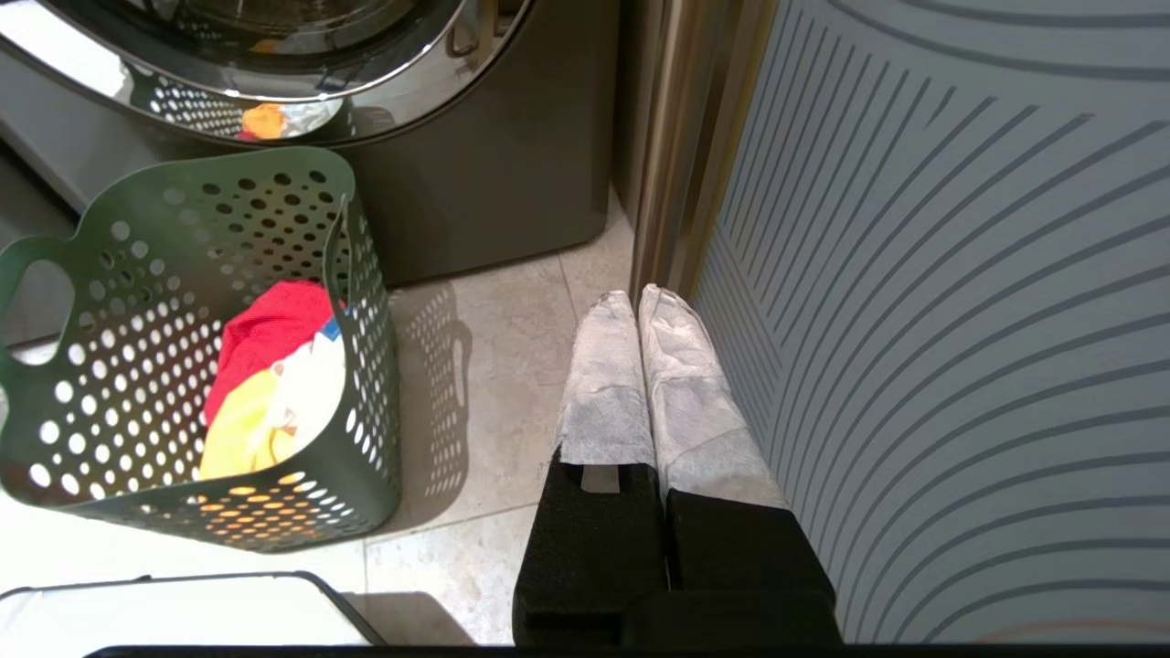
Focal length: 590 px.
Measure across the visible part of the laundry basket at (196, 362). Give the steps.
Real size: about 39.6 cm
Opposite edges: (191, 161), (201, 539)
Size in pixels = sqrt((201 - 191)^2 + (539 - 161)^2) = 378 px
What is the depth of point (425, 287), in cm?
92.0
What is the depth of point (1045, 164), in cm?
17.3
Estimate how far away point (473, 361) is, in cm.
85.1
